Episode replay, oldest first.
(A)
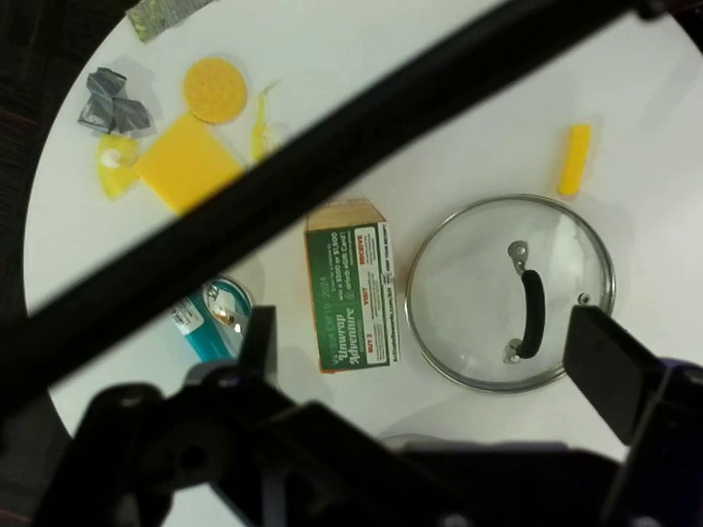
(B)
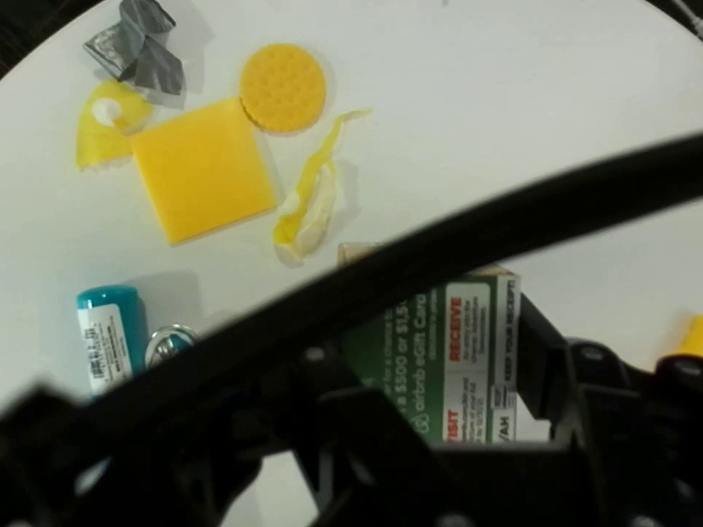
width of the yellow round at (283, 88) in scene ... 4.8 cm
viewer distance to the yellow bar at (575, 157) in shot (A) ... 41.2 cm
